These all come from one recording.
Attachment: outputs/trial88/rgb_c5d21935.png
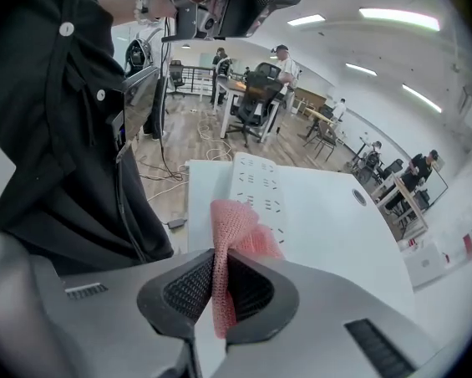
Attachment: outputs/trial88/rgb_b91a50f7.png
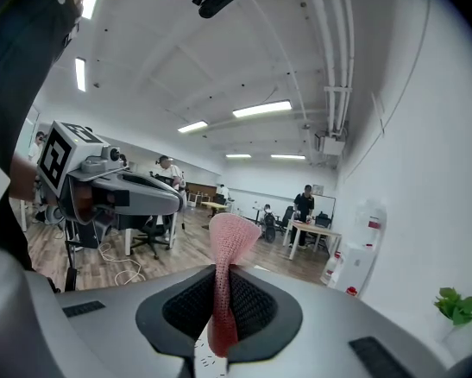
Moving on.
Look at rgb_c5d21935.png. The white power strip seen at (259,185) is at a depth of 194 millimetres.
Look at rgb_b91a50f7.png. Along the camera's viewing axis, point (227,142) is 5567 millimetres out.
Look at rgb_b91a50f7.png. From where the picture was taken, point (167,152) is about 4647 millimetres away.
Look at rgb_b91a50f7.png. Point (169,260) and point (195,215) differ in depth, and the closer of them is point (169,260).
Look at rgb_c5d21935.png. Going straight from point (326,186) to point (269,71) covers 1634 millimetres.
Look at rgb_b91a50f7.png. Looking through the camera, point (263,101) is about 3087 millimetres away.
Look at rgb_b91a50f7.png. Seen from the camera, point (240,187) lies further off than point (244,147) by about 883 millimetres.
